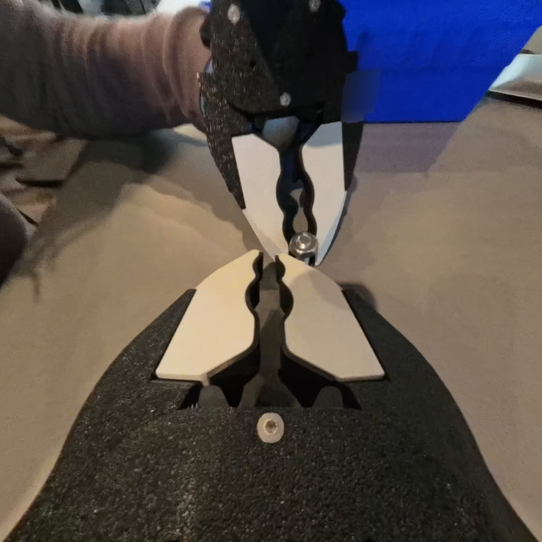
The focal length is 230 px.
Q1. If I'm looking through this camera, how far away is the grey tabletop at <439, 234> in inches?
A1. It's roughly 7.3 inches from the lens.

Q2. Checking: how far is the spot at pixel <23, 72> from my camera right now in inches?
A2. About 8.1 inches.

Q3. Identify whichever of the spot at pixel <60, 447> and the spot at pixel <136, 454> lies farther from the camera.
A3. The spot at pixel <60, 447> is the more distant one.

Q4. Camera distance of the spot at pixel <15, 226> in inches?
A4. Somewhere near 9.3 inches.

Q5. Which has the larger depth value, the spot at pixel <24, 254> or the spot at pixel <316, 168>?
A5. The farther one is the spot at pixel <24, 254>.

